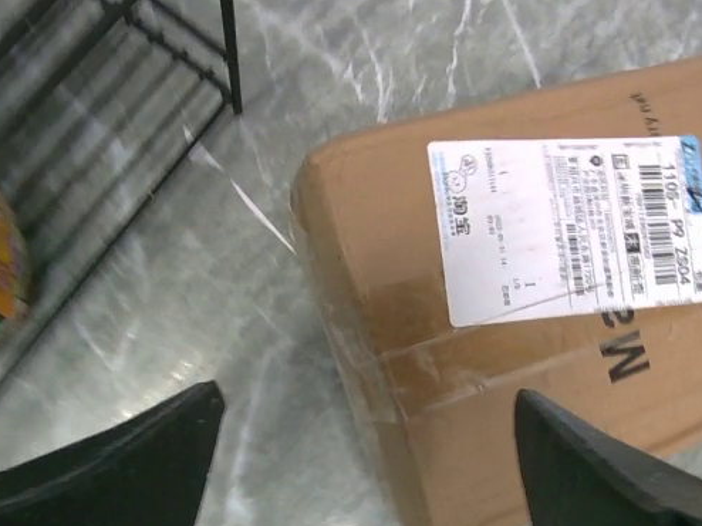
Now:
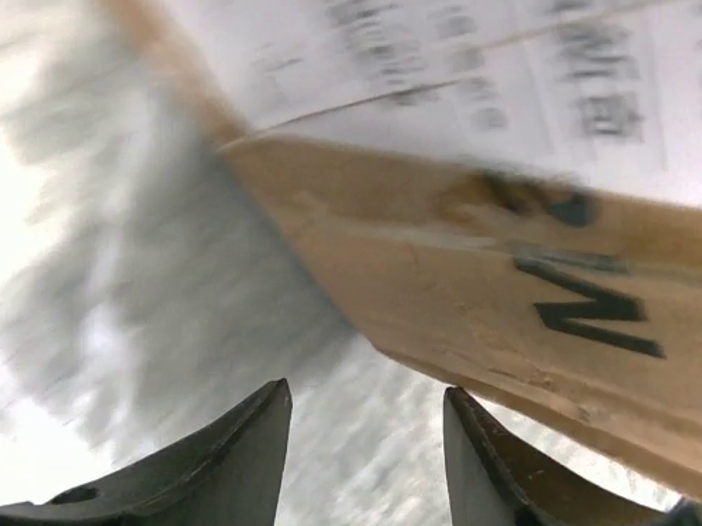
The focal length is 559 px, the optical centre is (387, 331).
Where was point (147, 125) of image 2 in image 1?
[258, 394]
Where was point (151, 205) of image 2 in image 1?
[260, 433]
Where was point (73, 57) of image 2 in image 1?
[227, 369]
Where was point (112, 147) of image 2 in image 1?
[242, 406]
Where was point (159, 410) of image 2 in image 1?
out of view
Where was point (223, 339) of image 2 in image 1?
[297, 503]
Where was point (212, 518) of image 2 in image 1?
on the gripper
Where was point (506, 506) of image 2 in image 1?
on the gripper
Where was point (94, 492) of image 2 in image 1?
on the gripper
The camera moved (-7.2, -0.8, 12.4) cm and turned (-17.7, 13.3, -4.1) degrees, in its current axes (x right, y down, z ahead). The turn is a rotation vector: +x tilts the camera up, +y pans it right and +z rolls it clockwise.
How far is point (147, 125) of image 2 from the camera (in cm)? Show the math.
Match in image 1: (258, 394)
Lens distortion: small
Corrected for the turn = (258, 394) rotated by (17.7, -13.3, 4.1) degrees = (108, 201)
Shift in y = 201 - 125 = 76 px
Pixels from centre = 201 - 331 = -130 px
Depth = (focal length · move down - pixels from centre · move ahead) / shift = (559 · (-0.8) - (-130) · 12.4) / 76 = (-447.2 - (-1612)) / 76 = 1164.8 / 76 = 15.3 cm
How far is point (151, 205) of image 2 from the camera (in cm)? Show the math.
Match in image 1: (260, 433)
Lens distortion: small
Corrected for the turn = (260, 433) rotated by (17.7, -13.3, 4.1) degrees = (112, 244)
Shift in x = 112 - 151 = -39 px
Pixels from centre = 112 - 387 = -275 px
Depth = (focal length · move right - pixels from centre · move ahead) / shift = (559 · (-7.2) - (-275) · 12.4) / (-39) = (-4024.8 - (-3410)) / (-39) = -614.8 / (-39) = 15.8 cm
